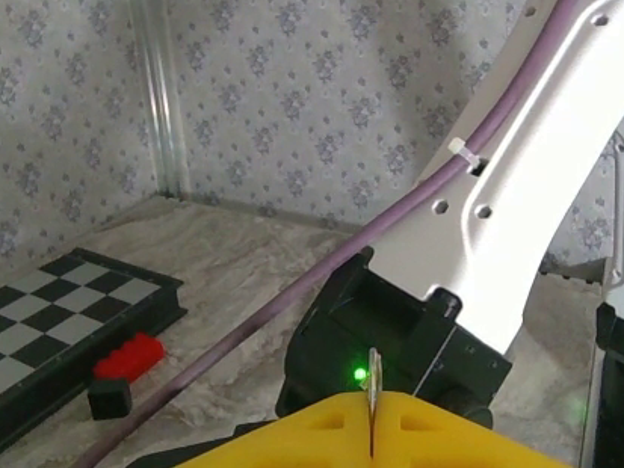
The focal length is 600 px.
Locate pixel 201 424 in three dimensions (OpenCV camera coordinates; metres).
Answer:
(-0.098, 0.172, 0.550)

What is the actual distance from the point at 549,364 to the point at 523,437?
4.29 inches

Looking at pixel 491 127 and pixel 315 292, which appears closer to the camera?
pixel 491 127

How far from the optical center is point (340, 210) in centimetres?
96.2

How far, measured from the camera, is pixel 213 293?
745 mm

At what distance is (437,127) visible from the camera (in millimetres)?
824

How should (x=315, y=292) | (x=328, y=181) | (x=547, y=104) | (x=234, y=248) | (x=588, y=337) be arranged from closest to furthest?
(x=547, y=104), (x=588, y=337), (x=315, y=292), (x=234, y=248), (x=328, y=181)

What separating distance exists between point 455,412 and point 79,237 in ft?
2.652

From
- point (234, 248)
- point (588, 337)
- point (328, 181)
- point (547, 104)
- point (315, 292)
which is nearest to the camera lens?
point (547, 104)

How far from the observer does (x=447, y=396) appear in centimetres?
23.5

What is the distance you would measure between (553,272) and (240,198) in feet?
1.747

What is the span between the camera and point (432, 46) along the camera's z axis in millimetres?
779

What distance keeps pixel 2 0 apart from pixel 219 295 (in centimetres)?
46.3

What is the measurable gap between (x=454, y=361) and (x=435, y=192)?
69 mm

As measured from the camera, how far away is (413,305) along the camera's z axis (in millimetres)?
238

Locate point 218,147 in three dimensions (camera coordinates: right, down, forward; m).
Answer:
(-0.159, -0.149, 1.024)

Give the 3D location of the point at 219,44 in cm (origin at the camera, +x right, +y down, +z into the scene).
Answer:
(-14.4, -29.9, 93.5)

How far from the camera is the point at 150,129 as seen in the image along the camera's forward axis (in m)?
1.029

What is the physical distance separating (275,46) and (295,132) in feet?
0.443

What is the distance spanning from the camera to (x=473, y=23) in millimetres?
741

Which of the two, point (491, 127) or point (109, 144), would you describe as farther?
point (109, 144)

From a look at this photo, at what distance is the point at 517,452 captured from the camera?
0.070 metres

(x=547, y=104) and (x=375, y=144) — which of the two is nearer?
(x=547, y=104)
